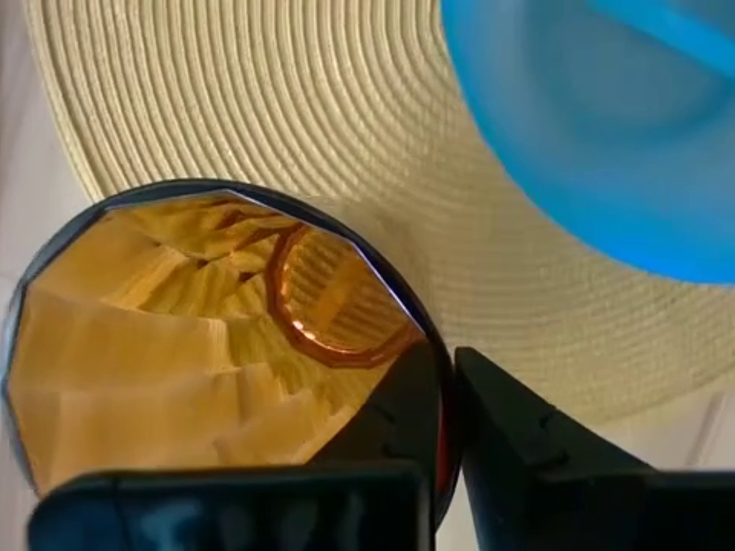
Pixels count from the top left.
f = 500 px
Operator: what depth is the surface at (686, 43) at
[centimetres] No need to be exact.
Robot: 18 centimetres
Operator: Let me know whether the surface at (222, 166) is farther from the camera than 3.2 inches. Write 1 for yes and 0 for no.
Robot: 1
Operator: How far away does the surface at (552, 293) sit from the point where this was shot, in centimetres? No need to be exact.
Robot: 20 centimetres
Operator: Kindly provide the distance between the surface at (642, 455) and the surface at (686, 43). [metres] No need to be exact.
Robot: 0.17 metres
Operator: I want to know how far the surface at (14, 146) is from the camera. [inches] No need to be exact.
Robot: 8 inches
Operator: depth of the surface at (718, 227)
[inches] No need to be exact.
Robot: 6 inches
